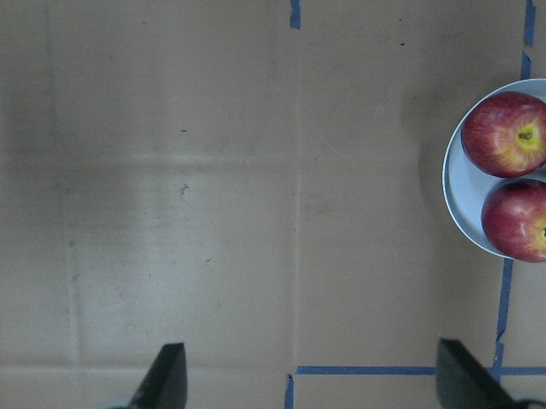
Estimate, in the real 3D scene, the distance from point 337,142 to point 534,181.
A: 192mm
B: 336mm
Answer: A
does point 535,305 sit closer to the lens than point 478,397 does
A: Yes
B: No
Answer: B
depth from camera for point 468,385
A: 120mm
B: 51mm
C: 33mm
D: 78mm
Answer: A
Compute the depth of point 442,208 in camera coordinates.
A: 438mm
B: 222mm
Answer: A
